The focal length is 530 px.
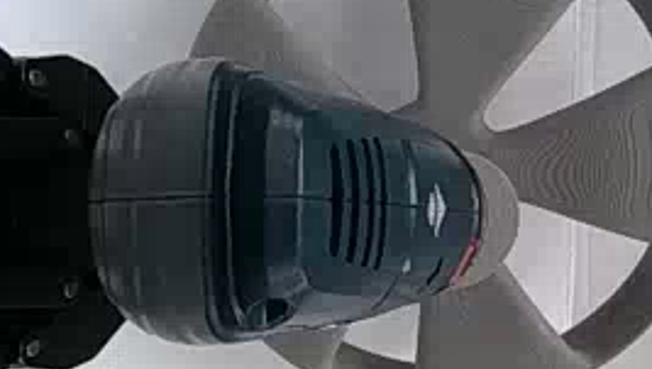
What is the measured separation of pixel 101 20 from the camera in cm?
35.7

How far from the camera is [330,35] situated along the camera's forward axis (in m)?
0.35

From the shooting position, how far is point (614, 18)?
83.9cm

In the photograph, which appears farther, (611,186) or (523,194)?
(523,194)

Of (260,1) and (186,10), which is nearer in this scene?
(260,1)

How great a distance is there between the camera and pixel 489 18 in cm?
24.5

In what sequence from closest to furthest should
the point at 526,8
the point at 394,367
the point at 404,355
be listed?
1. the point at 526,8
2. the point at 394,367
3. the point at 404,355

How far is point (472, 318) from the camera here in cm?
28.2

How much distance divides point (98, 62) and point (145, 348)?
0.693 ft

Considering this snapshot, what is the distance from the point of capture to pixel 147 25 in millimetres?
355

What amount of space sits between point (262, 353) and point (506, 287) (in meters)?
0.21

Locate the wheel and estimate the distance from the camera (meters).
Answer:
[623, 157], 0.245 meters

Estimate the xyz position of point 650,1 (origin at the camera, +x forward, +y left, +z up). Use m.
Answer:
(0.239, -0.153, 0.086)

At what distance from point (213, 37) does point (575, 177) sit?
201 mm

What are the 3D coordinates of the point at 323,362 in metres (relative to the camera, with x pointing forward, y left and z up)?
(0.322, 0.001, -0.110)

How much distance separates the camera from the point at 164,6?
35.1 centimetres

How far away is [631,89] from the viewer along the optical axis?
0.24m

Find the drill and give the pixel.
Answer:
(367, 201)

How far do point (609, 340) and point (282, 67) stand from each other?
0.23 metres
